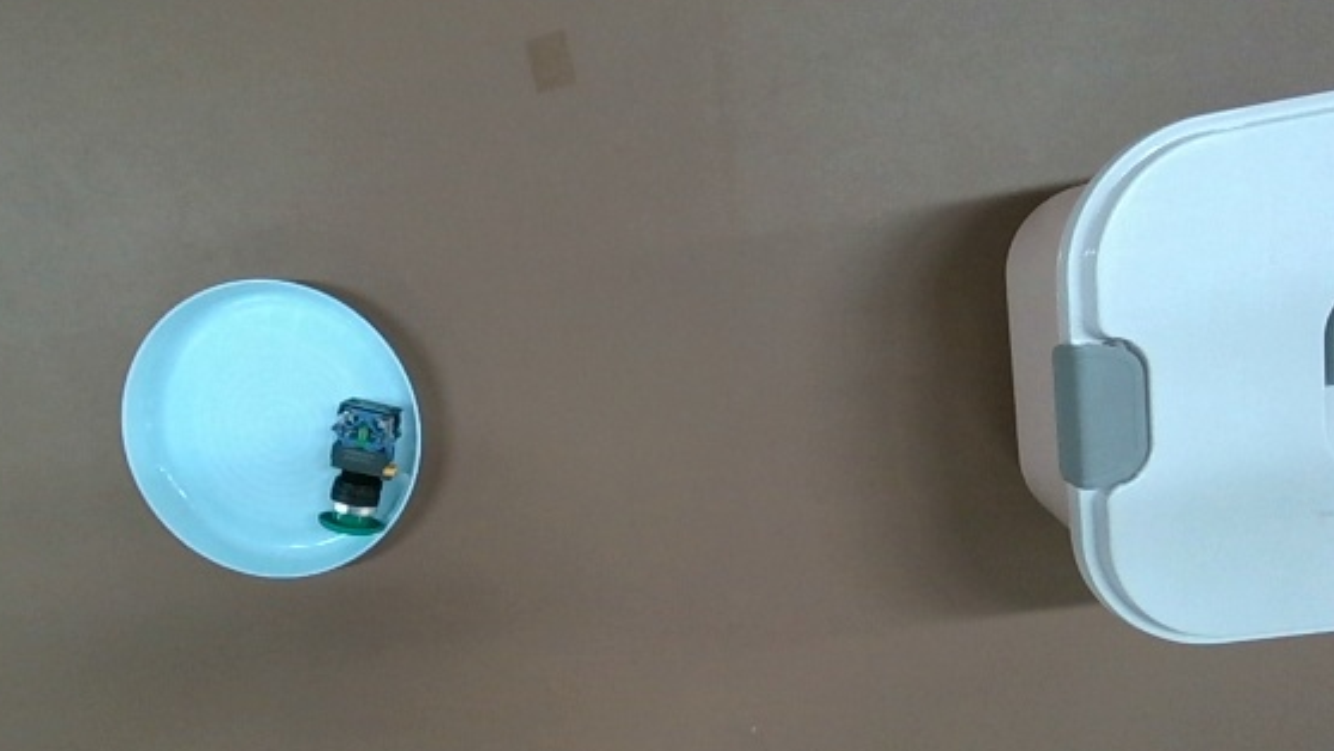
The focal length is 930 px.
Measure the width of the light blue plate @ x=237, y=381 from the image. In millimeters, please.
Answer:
183 mm
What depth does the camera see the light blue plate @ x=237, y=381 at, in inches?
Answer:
22.5 in
